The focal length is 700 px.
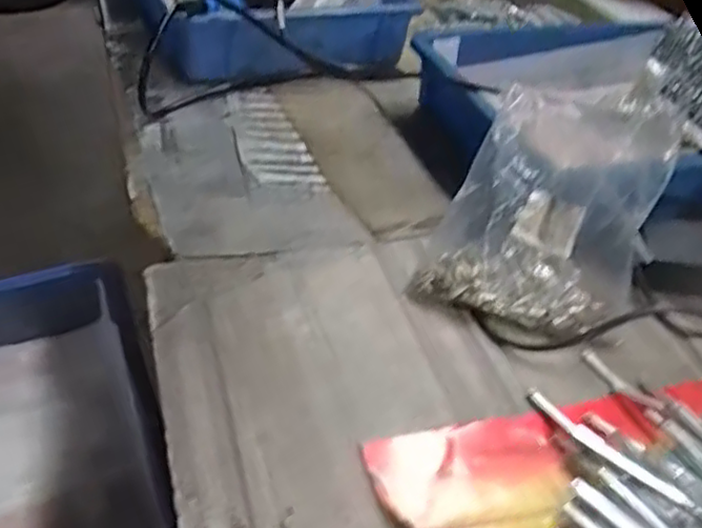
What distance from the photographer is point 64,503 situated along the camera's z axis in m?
0.534

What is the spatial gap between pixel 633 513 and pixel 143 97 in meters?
0.525

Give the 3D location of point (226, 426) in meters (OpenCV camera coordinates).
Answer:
(-0.074, 0.096, 0.416)

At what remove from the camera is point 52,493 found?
544mm

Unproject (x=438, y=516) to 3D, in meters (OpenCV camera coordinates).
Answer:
(0.048, 0.138, 0.383)

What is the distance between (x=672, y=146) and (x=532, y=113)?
0.101 m

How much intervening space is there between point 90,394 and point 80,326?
8.5 cm

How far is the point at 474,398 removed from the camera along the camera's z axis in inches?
18.01

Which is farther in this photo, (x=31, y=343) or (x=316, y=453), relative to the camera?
(x=31, y=343)

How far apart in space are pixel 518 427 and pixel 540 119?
23.3cm

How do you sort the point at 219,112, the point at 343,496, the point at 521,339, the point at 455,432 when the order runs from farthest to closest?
the point at 219,112 > the point at 521,339 > the point at 455,432 > the point at 343,496

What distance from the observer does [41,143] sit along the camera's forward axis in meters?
1.717

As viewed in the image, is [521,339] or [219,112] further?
[219,112]

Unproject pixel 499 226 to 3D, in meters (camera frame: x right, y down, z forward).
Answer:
(0.109, -0.027, 0.513)

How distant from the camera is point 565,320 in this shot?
0.503 m

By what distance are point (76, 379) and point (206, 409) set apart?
24.1 cm

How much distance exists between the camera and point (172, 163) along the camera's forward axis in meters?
0.625

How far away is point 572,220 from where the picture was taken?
1.671ft

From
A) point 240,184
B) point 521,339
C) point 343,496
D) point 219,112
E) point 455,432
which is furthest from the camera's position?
point 219,112

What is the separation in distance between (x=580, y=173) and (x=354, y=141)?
9.38 inches

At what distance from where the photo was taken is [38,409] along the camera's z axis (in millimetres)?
594

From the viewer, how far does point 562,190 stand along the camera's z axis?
0.521m

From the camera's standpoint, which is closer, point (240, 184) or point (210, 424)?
point (210, 424)
